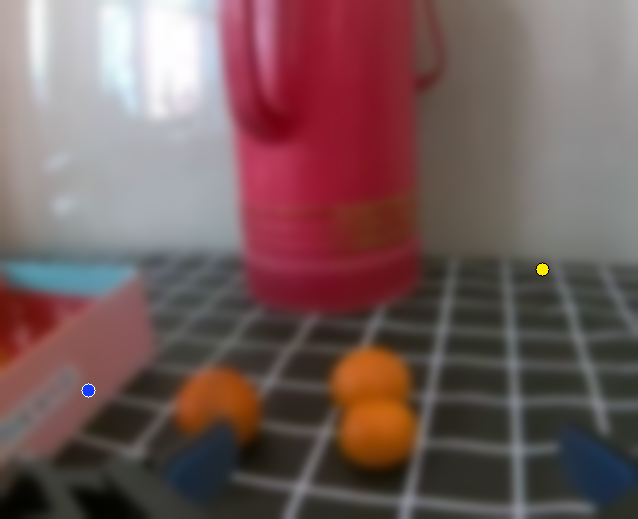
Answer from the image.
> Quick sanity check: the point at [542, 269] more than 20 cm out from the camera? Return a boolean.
true
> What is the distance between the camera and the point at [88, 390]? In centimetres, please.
Close to 24.5 cm.
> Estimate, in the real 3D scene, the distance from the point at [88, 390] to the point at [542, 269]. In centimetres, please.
About 36.1 cm apart.
